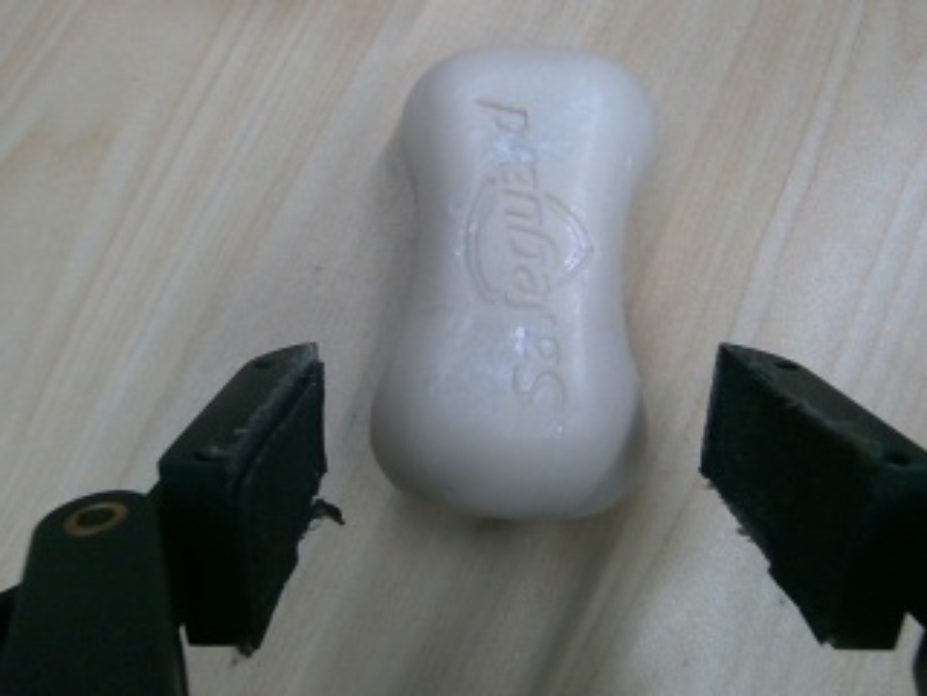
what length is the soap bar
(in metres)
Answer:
0.089
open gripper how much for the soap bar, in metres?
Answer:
0.039
